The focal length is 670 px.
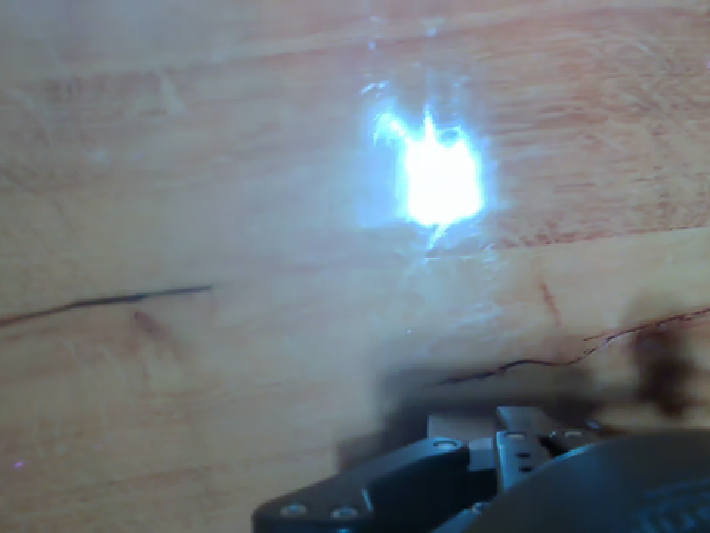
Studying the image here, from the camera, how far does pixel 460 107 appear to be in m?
0.30

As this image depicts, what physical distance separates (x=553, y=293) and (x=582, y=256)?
2.1 centimetres

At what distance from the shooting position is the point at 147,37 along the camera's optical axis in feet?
1.04

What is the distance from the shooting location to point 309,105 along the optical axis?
0.31 meters

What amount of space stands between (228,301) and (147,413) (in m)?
0.06

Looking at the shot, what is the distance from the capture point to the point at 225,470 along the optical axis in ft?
1.02

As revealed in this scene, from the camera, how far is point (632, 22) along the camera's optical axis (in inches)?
11.66

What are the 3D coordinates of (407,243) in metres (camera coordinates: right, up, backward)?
(0.024, 0.011, -0.305)

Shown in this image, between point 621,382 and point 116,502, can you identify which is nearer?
point 621,382

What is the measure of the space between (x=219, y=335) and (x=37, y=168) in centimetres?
11.3

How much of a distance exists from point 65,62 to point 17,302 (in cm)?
11.2

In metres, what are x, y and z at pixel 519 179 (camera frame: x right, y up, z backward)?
(0.075, 0.040, -0.300)

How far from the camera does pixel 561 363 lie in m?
0.30

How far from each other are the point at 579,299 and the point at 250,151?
165 mm

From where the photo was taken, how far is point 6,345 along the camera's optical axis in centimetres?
32.1

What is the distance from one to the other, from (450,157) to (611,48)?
0.09 metres

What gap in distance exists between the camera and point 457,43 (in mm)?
304

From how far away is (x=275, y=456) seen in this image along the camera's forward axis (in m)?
0.31

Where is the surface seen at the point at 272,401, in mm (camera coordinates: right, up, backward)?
(-37, -62, -309)
